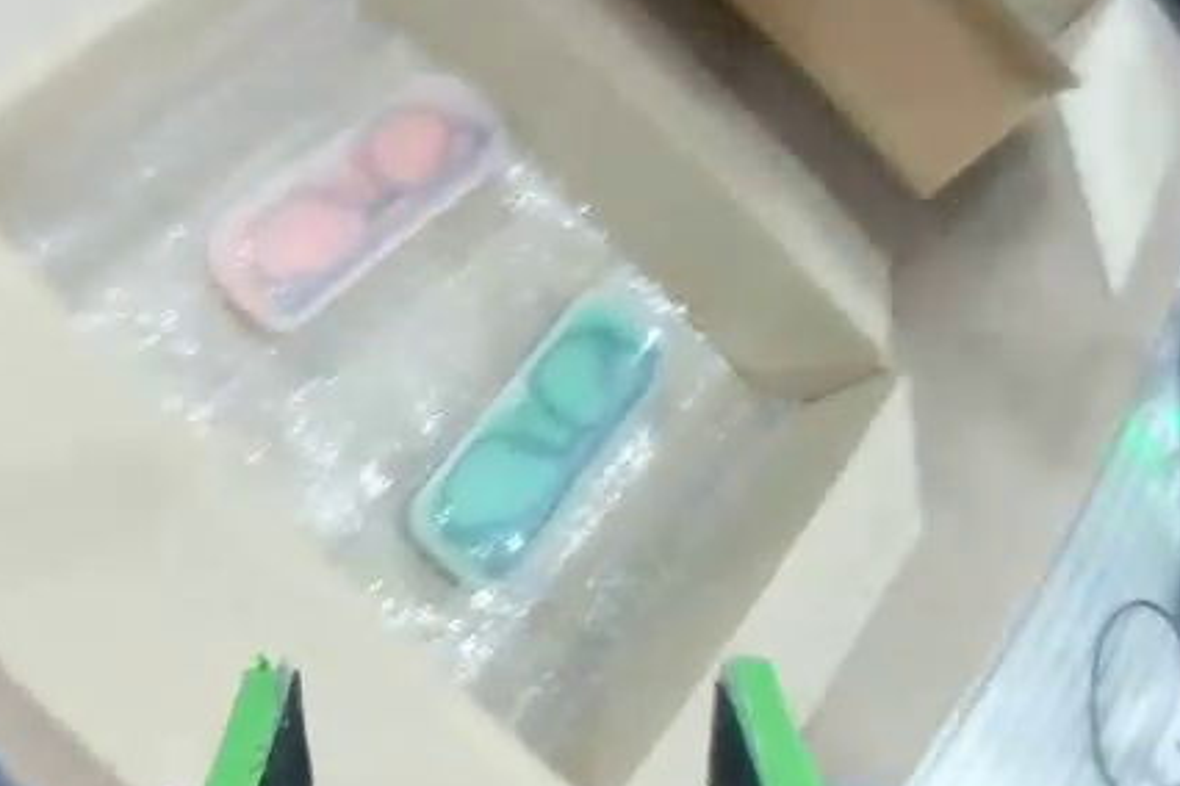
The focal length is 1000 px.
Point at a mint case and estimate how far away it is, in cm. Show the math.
Position in the image: (544, 438)
Opposite edges: (495, 402), (582, 475)
Apparent size = √((582 − 495)² + (475 − 402)²) = 114 px
Real size ≈ 5.5 cm
Distance from the camera = focal length × real size / apparent size = 1000 × 5.5 / 114 = 48.2 cm
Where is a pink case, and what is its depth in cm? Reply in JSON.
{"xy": [350, 214], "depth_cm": 48.9}
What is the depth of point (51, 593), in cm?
36.2
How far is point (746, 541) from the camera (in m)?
0.453
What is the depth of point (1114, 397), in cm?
64.9
